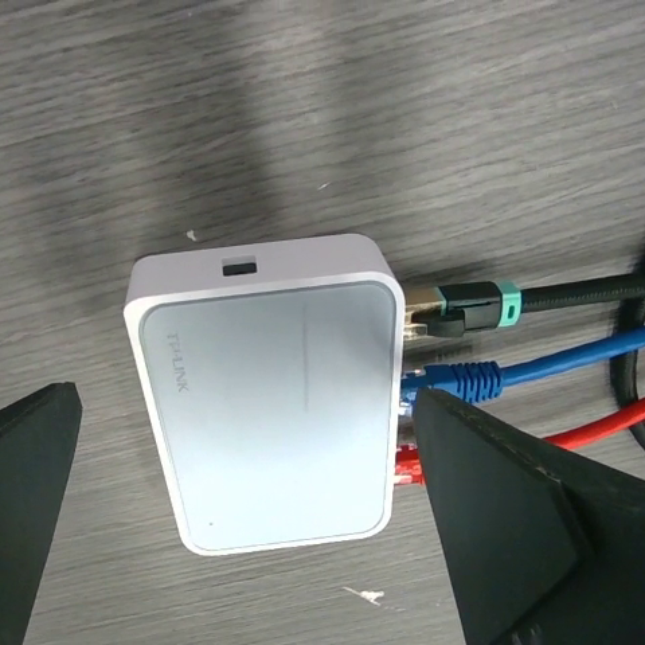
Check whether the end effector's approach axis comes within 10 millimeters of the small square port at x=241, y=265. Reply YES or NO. NO
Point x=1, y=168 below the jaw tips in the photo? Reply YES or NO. NO
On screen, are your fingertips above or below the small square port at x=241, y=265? below
